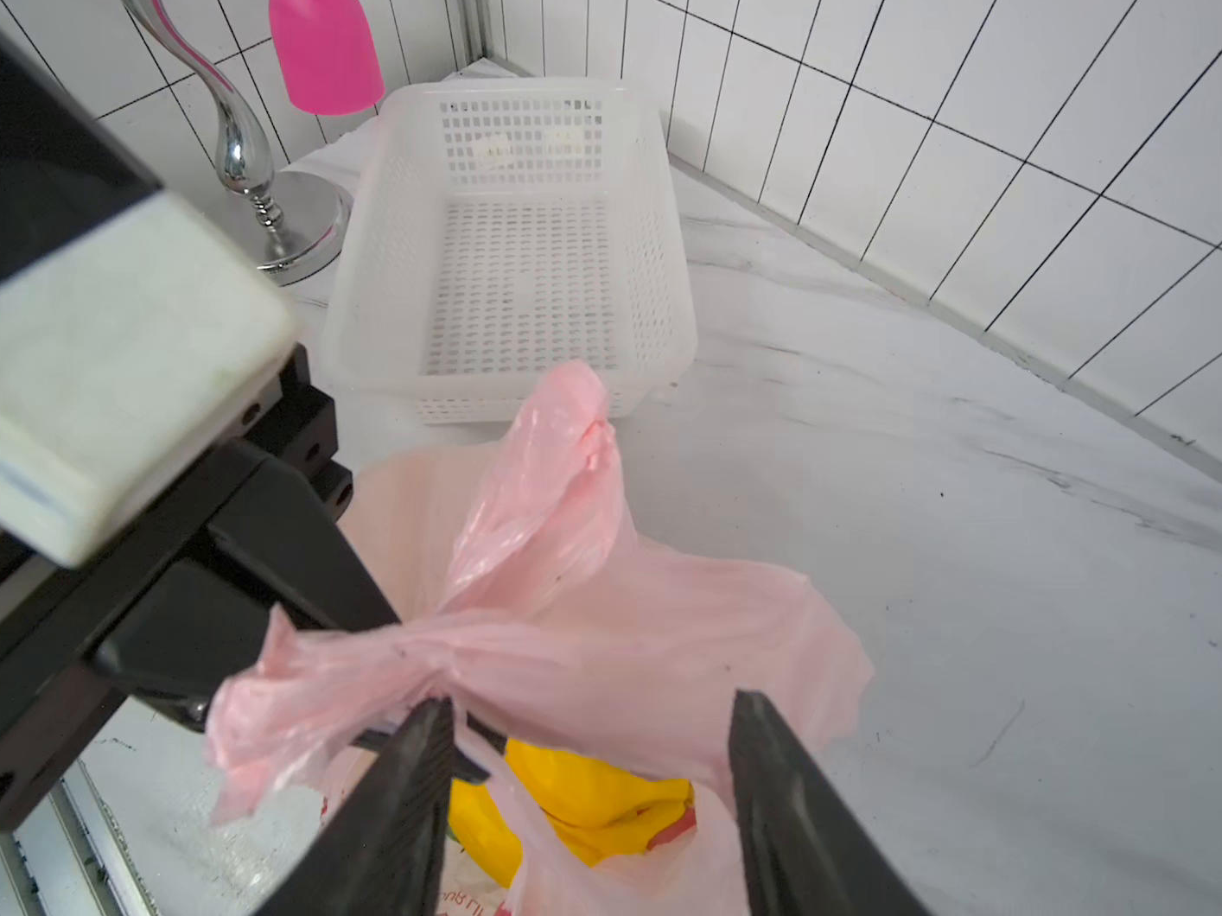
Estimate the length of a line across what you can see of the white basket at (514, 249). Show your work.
Physical size ≈ 26.5 cm
Edges: (341, 256), (681, 241)
Size in the image = √((681 - 341)² + (256 - 241)²) = 340 px
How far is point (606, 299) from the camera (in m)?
0.576
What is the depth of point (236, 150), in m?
0.534
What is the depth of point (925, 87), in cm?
48.6
